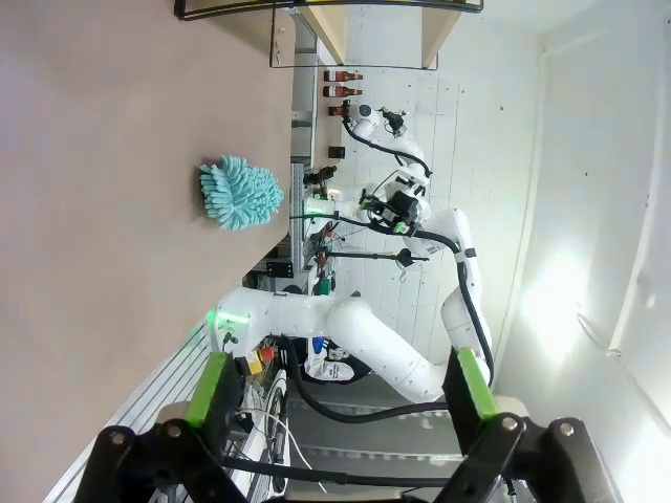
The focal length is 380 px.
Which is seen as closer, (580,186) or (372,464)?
(580,186)

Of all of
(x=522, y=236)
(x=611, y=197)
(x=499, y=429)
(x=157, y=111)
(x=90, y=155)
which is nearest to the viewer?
(x=499, y=429)

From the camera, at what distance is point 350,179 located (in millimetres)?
3121

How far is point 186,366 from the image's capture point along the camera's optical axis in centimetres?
74.6

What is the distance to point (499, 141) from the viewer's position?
10.074 ft

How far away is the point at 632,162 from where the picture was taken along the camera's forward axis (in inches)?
75.45

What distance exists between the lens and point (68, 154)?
25.8cm

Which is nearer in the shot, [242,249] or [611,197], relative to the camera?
[242,249]

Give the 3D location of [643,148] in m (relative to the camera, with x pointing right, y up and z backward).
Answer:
(1.981, 0.701, -1.799)

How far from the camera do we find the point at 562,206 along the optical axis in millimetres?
2782

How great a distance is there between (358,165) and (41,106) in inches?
116.48

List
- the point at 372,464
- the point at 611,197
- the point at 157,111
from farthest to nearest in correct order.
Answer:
the point at 372,464, the point at 611,197, the point at 157,111

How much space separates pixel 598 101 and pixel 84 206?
311.7 cm

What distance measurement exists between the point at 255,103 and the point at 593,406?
9.546 ft

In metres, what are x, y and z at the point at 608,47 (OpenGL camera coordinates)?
(2.001, 1.534, -1.954)

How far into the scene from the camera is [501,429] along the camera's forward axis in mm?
88

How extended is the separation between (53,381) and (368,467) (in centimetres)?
322.1

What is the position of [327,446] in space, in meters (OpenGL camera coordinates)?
(-0.068, -1.654, -3.037)

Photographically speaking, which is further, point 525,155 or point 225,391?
point 525,155

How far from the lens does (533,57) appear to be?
2.773 meters

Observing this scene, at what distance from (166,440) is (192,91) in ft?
1.573

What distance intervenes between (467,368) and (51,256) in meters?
0.309

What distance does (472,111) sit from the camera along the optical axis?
3.021m
